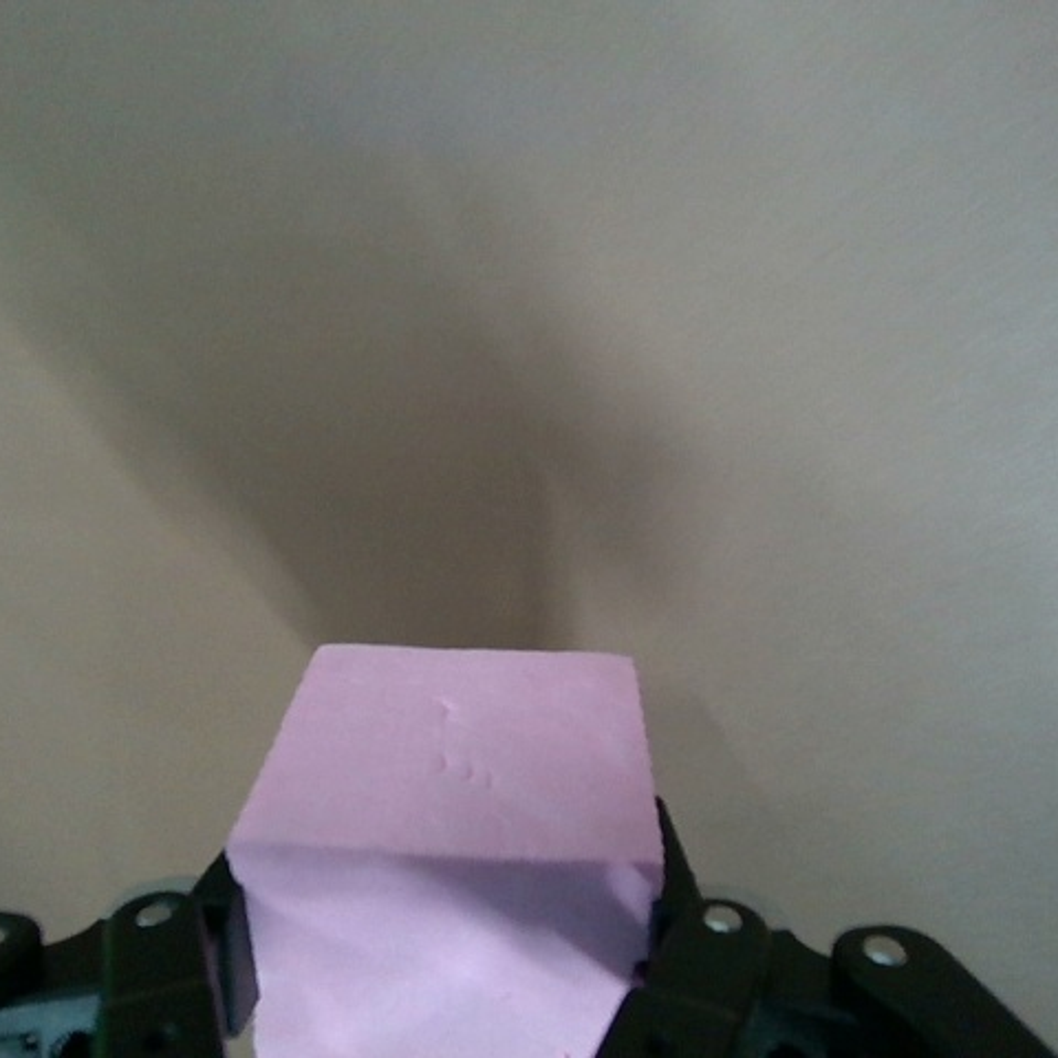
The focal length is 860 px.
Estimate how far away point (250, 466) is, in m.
0.23
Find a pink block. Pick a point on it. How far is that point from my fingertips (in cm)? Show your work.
Where the fingertips would meet: pixel (464, 861), depth ≈ 16.4 cm
Pink block: pixel (446, 849), depth ≈ 12.4 cm
Ahead = object depth − fingertip depth = 12.4 − 16.4 = -4.0 cm
Right of the fingertips ≈ 0.0 cm
Down from the fingertips ≈ -1.7 cm
Total distance = √(ahead² + right² + down²) = √((-4.0)² + 0.0² + (-1.7)²) = 4.3 cm
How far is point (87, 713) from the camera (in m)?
0.28
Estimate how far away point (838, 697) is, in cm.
20.4
